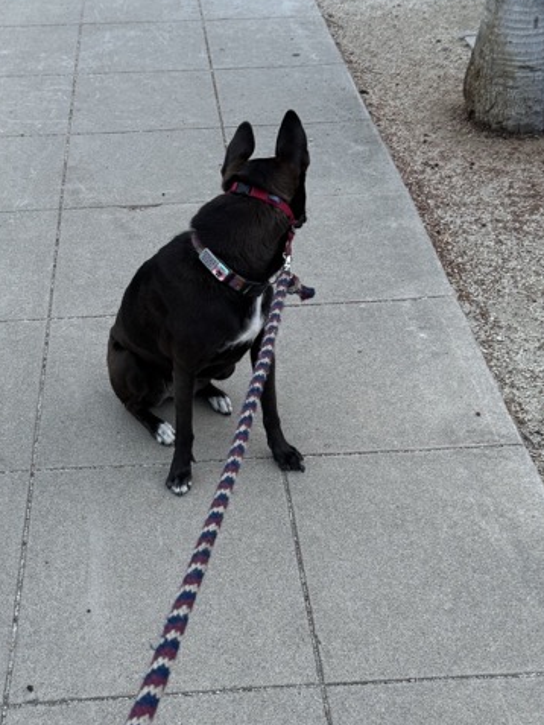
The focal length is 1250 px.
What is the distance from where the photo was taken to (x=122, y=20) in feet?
25.9

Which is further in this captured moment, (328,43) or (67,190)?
(328,43)

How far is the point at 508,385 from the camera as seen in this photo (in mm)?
4456

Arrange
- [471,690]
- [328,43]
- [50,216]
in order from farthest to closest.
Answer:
[328,43]
[50,216]
[471,690]

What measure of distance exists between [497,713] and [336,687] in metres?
0.40

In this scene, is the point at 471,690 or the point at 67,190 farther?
the point at 67,190

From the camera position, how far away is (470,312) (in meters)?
4.90

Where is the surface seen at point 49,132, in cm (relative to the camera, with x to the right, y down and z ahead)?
(-112, -115, 630)

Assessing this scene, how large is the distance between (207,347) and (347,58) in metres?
4.29

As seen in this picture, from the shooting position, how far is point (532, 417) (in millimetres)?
4283

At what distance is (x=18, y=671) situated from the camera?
10.3ft

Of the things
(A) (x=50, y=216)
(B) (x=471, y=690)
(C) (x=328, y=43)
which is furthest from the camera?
(C) (x=328, y=43)

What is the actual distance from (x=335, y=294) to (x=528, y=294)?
78 cm

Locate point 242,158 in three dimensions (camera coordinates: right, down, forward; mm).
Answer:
(-86, -578, 3578)

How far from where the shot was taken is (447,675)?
3.15 metres

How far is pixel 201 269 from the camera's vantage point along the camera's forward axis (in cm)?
348

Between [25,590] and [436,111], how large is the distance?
4091mm

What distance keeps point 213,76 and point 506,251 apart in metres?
2.40

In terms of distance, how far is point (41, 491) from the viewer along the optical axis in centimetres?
385

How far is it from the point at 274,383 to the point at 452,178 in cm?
229

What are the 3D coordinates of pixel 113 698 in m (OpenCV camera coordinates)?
(-0.40, 0.84, 3.08)

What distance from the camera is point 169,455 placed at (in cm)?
407
